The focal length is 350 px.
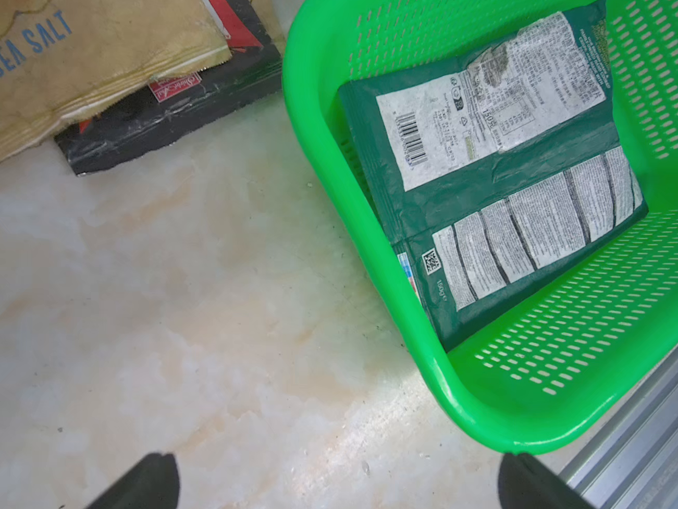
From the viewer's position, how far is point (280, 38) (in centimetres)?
26.0

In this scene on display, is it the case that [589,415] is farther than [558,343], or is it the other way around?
[558,343]

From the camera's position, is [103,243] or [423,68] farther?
[423,68]

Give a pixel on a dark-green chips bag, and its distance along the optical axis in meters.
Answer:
(497, 161), 0.262 meters

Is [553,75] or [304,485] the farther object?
[553,75]

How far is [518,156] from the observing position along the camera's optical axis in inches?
10.44

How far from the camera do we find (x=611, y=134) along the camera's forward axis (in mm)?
285

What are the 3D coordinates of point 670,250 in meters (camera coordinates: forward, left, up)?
(0.278, -0.254, 0.003)

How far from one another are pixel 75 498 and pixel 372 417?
19.3 cm

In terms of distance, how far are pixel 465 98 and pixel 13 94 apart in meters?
0.286

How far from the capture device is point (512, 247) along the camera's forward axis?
0.890 ft

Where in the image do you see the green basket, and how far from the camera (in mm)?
(303,96), 172 mm

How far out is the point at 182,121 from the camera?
0.760ft

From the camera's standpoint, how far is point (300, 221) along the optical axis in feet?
0.850

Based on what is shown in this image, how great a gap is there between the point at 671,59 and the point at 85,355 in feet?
1.643

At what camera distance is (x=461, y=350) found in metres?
0.267

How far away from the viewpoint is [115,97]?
21.2 cm

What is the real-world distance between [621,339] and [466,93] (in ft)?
0.601

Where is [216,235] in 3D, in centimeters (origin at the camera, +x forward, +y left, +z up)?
(24.1, 8.5, 1.1)
